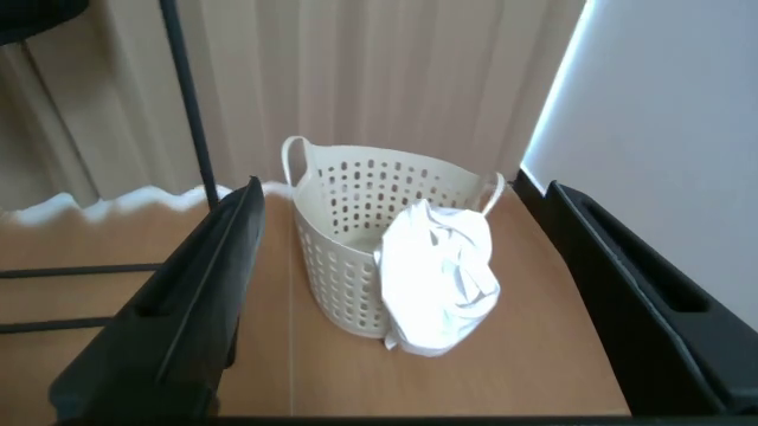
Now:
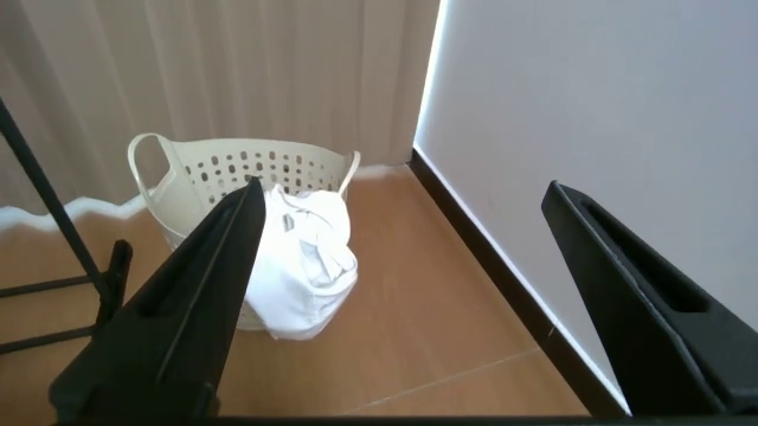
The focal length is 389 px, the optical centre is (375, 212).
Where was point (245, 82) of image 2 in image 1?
[372, 91]
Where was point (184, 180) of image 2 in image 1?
[316, 182]
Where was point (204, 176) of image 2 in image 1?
[331, 180]
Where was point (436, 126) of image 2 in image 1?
[551, 149]
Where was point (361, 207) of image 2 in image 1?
hidden
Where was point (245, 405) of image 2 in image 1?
[359, 409]
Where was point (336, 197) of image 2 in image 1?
[481, 217]
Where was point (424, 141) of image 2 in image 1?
[533, 163]
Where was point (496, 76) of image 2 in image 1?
[641, 107]
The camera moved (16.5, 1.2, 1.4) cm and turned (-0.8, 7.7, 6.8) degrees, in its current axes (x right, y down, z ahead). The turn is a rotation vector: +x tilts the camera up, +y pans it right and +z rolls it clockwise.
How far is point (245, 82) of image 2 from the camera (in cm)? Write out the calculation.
In image 1: (372, 91)
Lens distortion: small
Without the rotation = (372, 91) rotated by (0.8, -7.7, -6.8) degrees = (304, 88)
Parallax in x = 304 − 245 = 59 px
Pixels from centre = 304 − 375 = -71 px
Depth = (focal length × move right − pixels from centre × move ahead) / parallax = (389 × 16.5 − (-71) × 1.4) / 59 = (6418.5 − (-99.4)) / 59 = 6517.9 / 59 = 110.5 cm
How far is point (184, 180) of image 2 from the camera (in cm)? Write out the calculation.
In image 1: (316, 182)
Lens distortion: small
Without the rotation = (316, 182) rotated by (0.8, -7.7, -6.8) degrees = (257, 186)
Parallax in x = 257 − 184 = 73 px
Pixels from centre = 257 − 375 = -118 px
Depth = (focal length × move right − pixels from centre × move ahead) / parallax = (389 × 16.5 − (-118) × 1.4) / 73 = (6418.5 − (-165.2)) / 73 = 6583.7 / 73 = 90.2 cm
